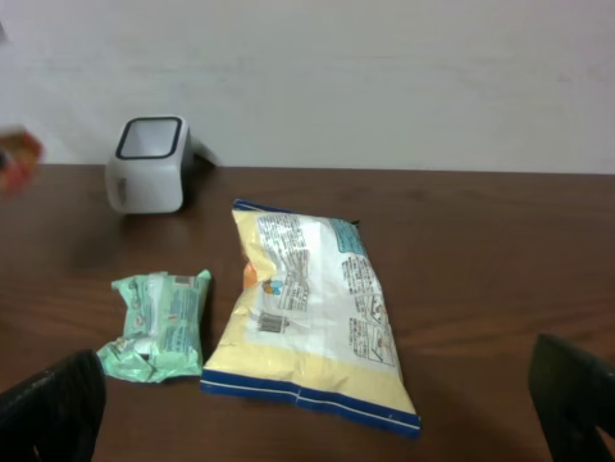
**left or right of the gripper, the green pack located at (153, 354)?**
left

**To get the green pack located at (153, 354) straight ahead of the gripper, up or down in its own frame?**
down

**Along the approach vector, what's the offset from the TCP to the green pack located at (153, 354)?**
14 cm

